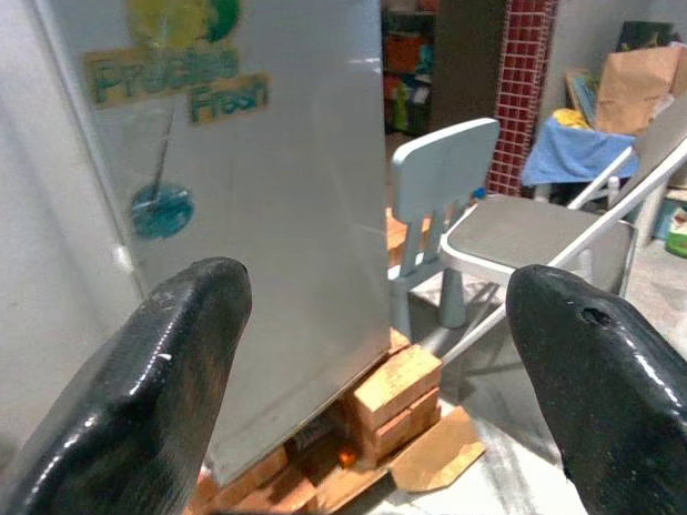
From the camera, how far is the surface at (610, 286)? No need to be exact. Close to 844 mm.
what is distance between the surface at (201, 293) and the surface at (49, 24)
No need to be exact. It's about 453 mm.
Which is the far one, the surface at (91, 301) or the surface at (201, 293)? The surface at (91, 301) is further away.
Depth comparison between the surface at (461, 139) and the surface at (171, 154): which is farther? The more distant is the surface at (461, 139).
quick q: the surface at (49, 24) farther from cam than the surface at (427, 160)? Answer yes or no. No.
